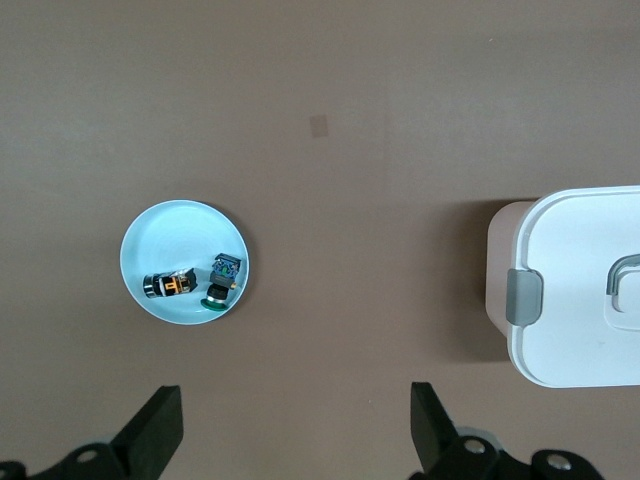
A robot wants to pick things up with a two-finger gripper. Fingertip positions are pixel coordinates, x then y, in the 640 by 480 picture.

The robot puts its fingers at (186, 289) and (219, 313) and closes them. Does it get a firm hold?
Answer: No

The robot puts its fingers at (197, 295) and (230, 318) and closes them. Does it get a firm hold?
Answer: Yes

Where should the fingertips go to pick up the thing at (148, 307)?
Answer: [[212, 253], [234, 309]]

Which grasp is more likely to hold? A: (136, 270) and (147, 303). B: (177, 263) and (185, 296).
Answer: B

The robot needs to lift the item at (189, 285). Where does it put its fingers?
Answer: [[168, 264], [175, 297]]

